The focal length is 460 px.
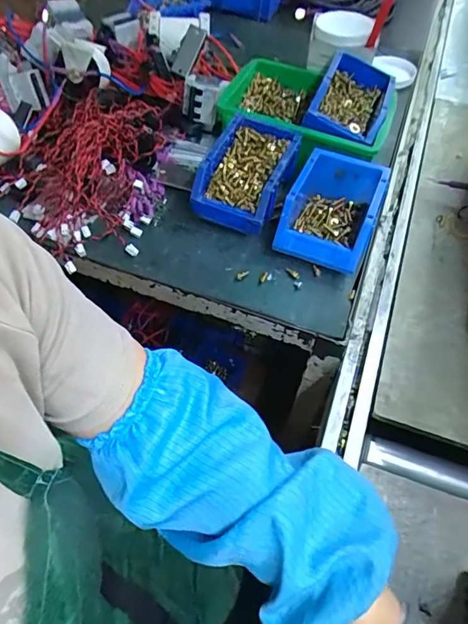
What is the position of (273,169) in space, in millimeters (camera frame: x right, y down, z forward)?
(53, -191, 612)

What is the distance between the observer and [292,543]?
0.960 feet

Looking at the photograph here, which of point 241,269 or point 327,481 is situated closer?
point 327,481

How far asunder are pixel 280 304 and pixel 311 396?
164mm

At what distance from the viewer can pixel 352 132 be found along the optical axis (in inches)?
25.87

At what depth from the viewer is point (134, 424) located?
29.2 cm

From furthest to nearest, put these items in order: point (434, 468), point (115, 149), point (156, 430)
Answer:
point (115, 149)
point (434, 468)
point (156, 430)

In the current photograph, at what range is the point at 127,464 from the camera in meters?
0.289

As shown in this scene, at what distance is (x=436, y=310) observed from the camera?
590mm

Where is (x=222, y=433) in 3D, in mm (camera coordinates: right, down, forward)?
(-8, 86, 323)

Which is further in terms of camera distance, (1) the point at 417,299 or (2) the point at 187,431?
(1) the point at 417,299

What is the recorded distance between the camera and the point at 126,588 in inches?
17.49

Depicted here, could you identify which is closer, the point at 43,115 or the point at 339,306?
the point at 339,306

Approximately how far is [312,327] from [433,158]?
0.483m

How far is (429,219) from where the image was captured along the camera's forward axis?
0.684 metres

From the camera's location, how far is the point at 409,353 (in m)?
0.543

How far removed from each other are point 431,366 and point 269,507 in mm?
323

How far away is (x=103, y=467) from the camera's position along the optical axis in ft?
1.021

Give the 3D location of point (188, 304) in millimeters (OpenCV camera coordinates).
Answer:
(-57, -9, 568)

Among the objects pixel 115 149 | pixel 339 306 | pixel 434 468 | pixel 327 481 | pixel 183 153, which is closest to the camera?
pixel 327 481

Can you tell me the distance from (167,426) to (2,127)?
529 millimetres

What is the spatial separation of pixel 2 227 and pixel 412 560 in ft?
1.397

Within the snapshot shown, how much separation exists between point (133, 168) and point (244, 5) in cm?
56.2
